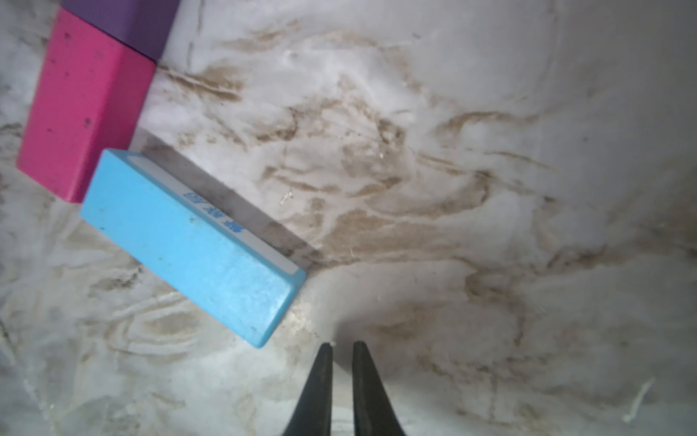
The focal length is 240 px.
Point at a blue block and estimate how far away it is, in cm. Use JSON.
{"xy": [243, 282], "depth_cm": 8.9}
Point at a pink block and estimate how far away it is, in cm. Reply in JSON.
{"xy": [95, 77], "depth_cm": 8.8}
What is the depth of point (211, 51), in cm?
9.5
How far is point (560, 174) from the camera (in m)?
0.083
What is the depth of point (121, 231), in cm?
9.5
